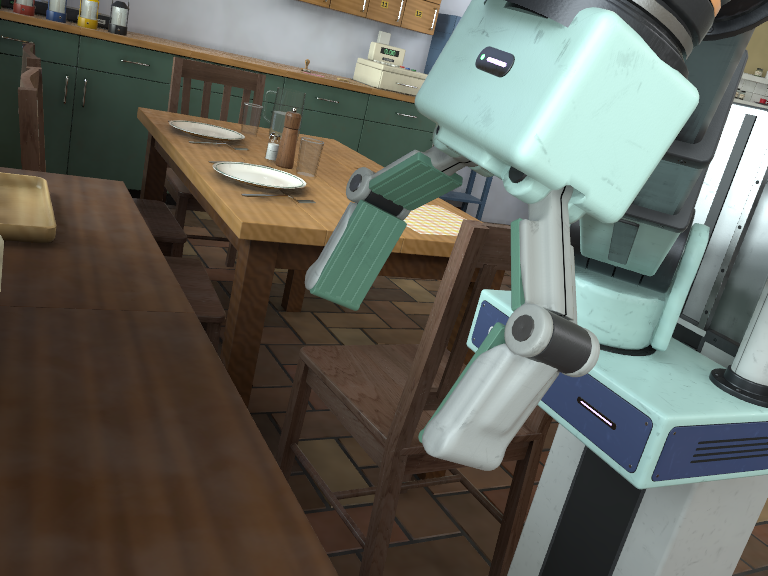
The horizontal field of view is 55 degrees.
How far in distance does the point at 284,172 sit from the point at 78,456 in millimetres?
1660

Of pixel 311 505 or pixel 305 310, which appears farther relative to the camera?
pixel 305 310

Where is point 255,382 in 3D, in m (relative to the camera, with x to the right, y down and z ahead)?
(-0.439, 0.323, 2.506)

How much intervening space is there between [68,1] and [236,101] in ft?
3.596

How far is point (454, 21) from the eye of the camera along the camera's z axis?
497.8 cm

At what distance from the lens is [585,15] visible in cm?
20.7

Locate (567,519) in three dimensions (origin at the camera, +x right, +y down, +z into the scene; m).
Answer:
(0.297, 0.374, 1.187)

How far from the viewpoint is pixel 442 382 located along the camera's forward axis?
4.538ft

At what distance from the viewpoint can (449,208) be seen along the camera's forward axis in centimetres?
222.8

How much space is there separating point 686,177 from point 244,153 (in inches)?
76.48

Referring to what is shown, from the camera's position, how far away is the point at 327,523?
6.157 ft

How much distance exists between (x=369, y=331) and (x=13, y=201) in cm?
234.0

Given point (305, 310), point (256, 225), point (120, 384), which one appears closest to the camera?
point (120, 384)

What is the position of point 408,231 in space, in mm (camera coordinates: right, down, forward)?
(61, -140, 1820)

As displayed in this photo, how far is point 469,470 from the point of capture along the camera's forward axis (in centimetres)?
228.4

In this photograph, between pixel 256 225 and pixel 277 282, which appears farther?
pixel 277 282

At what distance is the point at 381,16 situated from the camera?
478.4cm

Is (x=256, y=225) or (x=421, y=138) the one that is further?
(x=421, y=138)

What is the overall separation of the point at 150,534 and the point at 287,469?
145.8cm

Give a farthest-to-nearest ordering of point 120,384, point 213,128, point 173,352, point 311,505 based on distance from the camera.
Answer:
1. point 213,128
2. point 311,505
3. point 173,352
4. point 120,384

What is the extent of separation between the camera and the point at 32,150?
4.999 ft

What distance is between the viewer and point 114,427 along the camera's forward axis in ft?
1.646

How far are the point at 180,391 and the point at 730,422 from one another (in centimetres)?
58.7
